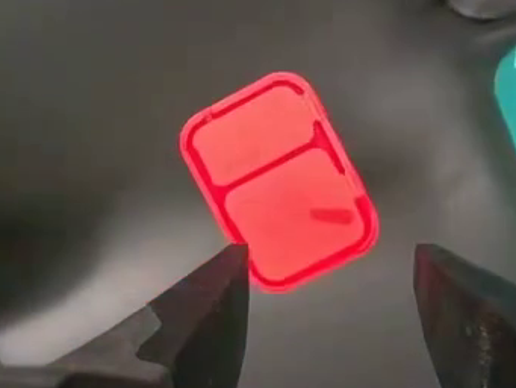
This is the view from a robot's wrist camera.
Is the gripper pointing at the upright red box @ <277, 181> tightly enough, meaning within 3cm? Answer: yep
